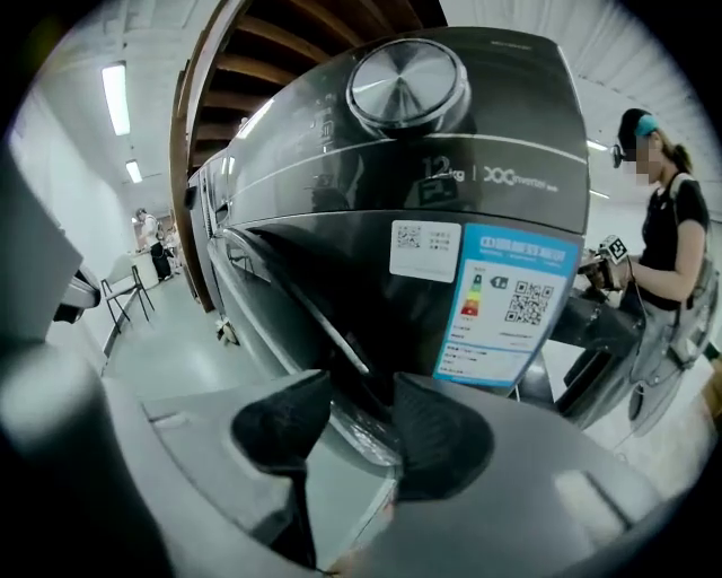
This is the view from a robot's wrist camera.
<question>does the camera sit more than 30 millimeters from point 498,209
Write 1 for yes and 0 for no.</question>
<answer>1</answer>
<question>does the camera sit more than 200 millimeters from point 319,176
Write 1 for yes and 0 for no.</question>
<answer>0</answer>
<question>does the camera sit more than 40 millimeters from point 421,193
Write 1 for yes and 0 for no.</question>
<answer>1</answer>
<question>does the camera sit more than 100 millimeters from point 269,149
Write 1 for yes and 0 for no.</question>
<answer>1</answer>
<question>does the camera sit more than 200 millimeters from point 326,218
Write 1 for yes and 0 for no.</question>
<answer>0</answer>
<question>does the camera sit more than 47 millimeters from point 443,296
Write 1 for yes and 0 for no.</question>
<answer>1</answer>
